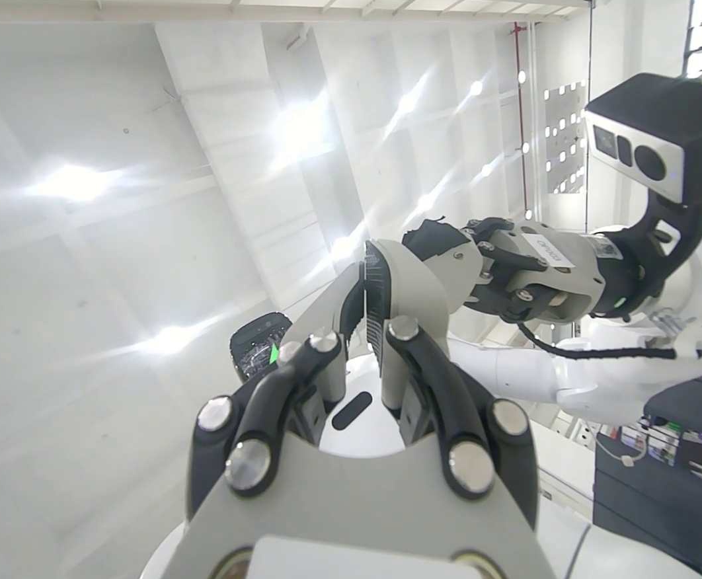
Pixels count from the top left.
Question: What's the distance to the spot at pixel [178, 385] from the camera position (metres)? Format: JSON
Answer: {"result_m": 2.96}

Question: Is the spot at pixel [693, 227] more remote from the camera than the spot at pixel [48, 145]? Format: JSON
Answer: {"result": false}

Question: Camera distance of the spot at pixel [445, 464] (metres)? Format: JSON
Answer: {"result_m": 0.07}

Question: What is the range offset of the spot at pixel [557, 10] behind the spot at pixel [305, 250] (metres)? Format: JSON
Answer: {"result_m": 0.74}

